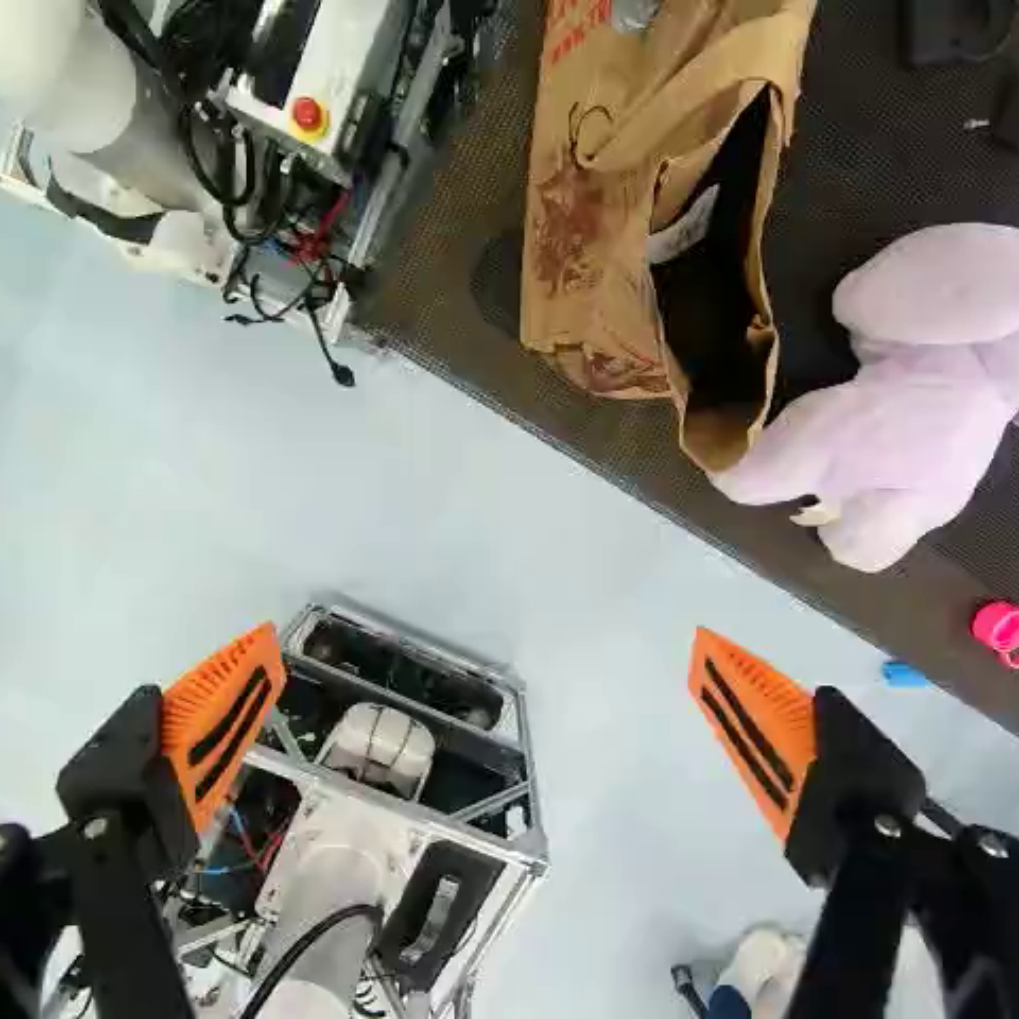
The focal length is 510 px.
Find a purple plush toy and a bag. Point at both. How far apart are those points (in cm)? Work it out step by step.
Purple plush toy: at (983, 327), depth ≈ 33.9 cm
Bag: at (663, 126), depth ≈ 21.6 cm
Difference across the image ≈ 26.9 cm
Depth difference = 33.9 − 21.6 = 12.3 cm
Total distance = √(difference across the image² + depth difference²) = √(26.9² + 12.3²) = 29.6 cm
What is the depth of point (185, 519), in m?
1.199
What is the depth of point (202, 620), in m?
1.265
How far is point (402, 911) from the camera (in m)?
0.766
